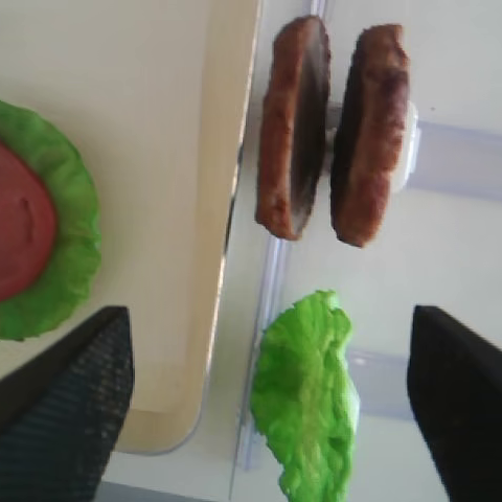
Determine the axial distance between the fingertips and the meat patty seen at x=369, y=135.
Close to 2.7 in.
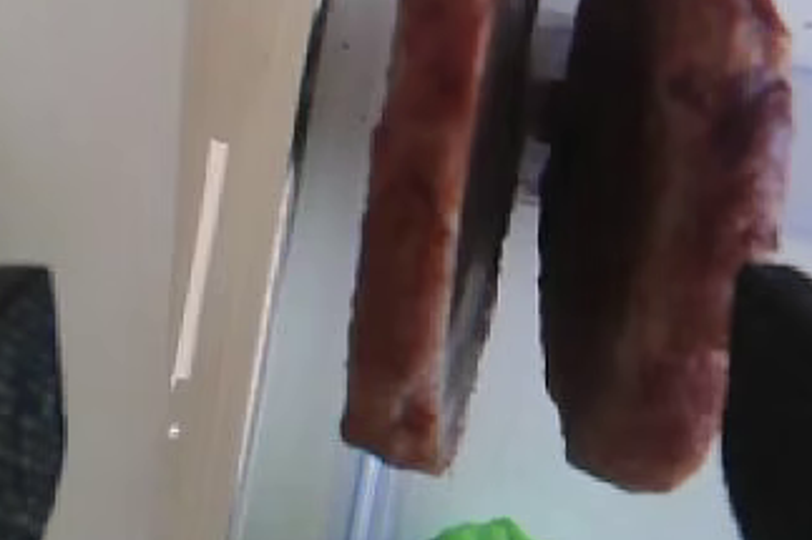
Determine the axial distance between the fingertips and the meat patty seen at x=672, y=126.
Close to 1.2 in.
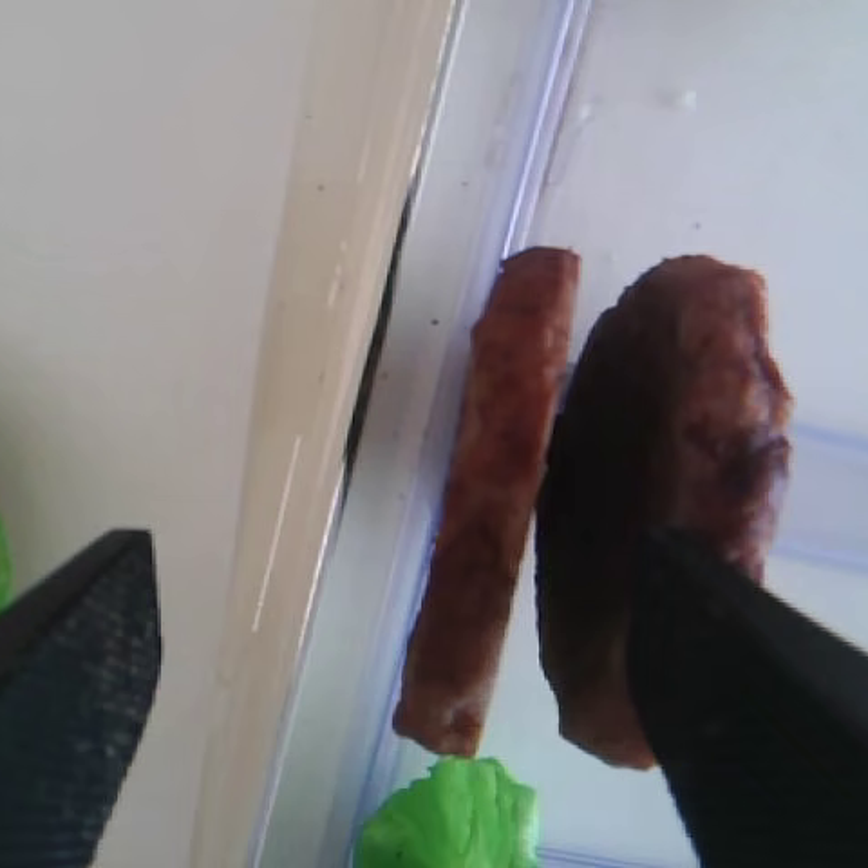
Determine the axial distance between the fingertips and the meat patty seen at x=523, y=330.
Close to 0.7 in.
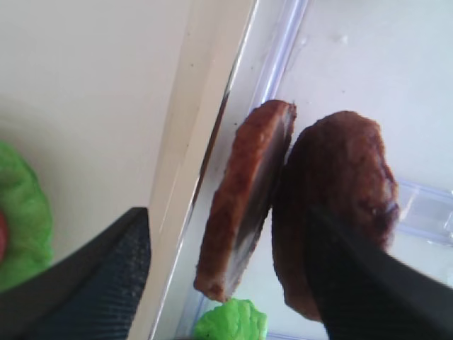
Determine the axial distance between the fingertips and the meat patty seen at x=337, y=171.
Close to 0.7 in.
